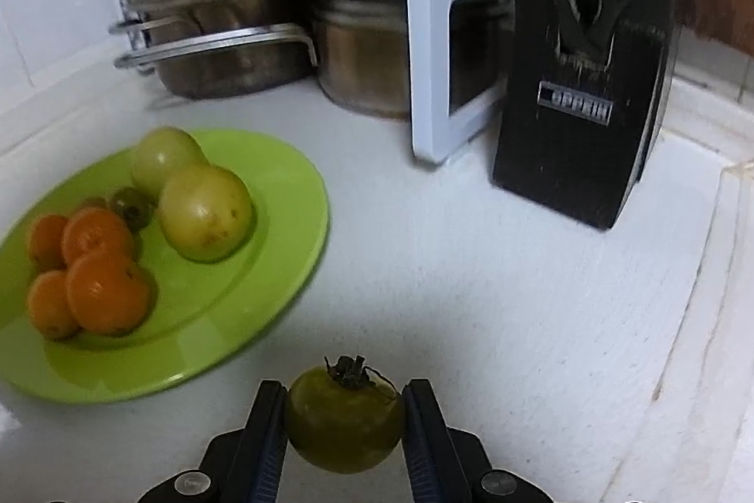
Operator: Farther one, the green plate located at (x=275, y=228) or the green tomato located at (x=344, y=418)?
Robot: The green plate
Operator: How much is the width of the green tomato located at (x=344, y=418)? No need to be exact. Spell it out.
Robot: Three centimetres
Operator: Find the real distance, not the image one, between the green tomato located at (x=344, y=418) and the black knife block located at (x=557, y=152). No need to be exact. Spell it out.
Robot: Twenty-one centimetres
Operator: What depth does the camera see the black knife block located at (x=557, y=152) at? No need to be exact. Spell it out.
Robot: Twenty-four centimetres
